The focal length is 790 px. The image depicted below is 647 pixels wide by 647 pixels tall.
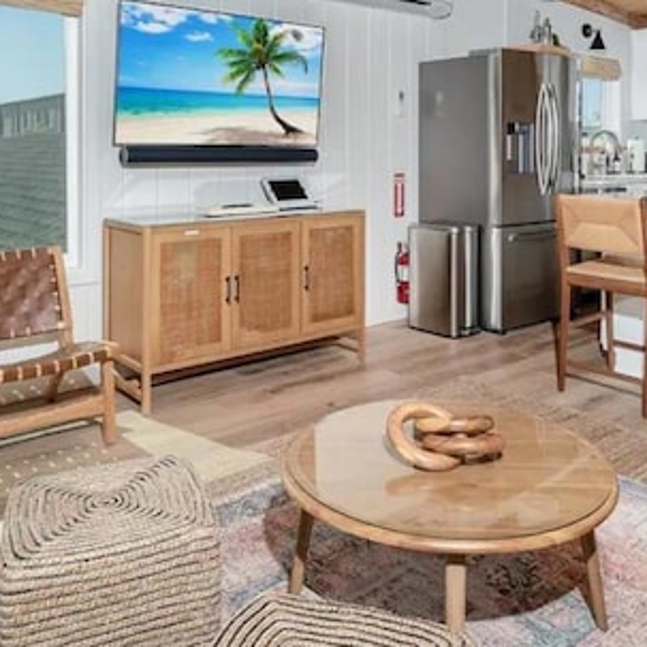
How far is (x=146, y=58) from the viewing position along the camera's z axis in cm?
376

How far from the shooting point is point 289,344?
4213 mm

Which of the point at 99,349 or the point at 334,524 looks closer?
the point at 334,524

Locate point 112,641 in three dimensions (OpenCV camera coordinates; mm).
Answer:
(-385, 571, 1513)

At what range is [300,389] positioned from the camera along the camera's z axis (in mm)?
3857

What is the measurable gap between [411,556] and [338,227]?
2.27m

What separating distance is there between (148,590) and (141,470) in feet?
1.15

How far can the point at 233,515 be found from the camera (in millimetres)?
2502

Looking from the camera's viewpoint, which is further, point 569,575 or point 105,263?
point 105,263

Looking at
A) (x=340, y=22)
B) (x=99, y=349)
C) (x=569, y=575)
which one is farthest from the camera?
(x=340, y=22)

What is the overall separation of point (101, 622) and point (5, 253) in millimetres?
2182

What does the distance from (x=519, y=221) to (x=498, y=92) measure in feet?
2.71

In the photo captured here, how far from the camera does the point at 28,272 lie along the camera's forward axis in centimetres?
329

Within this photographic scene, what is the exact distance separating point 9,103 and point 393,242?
2.54 m

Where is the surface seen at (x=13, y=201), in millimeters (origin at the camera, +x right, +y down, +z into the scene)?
(-1468, -588, 3700)

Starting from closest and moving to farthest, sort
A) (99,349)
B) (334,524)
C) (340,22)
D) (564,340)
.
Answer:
1. (334,524)
2. (99,349)
3. (564,340)
4. (340,22)

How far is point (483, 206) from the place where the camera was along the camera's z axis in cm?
488

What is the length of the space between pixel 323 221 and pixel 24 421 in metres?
1.87

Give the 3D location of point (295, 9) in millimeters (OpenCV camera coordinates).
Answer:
(-163, -1849, 4435)

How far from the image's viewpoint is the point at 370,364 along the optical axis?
14.2 ft

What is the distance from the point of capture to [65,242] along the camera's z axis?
12.7ft

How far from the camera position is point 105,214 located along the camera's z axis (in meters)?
3.90

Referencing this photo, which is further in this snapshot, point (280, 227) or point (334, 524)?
point (280, 227)
